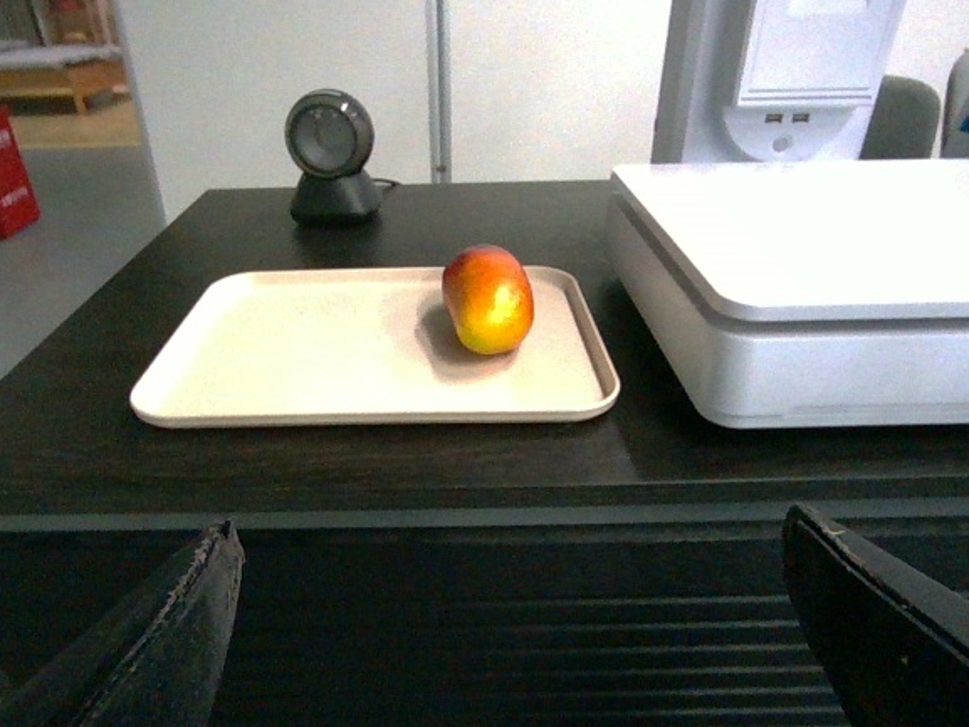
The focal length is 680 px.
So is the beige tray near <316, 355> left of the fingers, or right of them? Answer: left
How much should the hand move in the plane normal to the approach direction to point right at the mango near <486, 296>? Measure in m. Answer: 0.018 metres right, then 0.109 metres down
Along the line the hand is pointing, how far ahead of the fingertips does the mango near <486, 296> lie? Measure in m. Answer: 0.333 metres
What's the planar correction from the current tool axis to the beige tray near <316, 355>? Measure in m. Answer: 0.099 metres left, then 0.157 metres down
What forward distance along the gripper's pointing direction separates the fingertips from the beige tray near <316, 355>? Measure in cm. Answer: 34.2 centimetres
